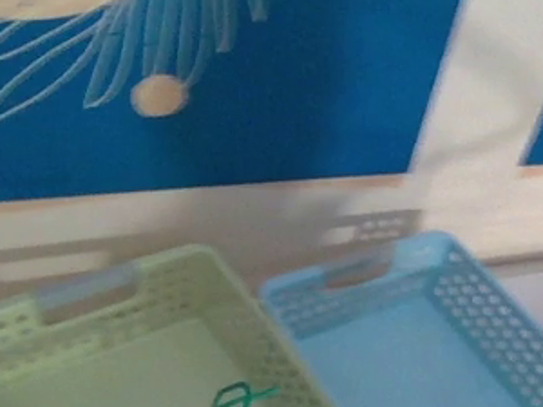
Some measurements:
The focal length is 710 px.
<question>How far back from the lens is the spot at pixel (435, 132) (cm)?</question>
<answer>63.8 centimetres</answer>
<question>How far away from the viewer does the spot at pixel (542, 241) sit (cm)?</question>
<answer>79.5 centimetres</answer>
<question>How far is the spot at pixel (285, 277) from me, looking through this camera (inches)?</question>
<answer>23.5 inches</answer>
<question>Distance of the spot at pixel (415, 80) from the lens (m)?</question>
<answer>0.594 metres</answer>
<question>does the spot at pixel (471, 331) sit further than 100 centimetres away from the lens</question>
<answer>no</answer>
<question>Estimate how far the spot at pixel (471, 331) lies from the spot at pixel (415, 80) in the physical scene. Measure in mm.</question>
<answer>243 millimetres</answer>
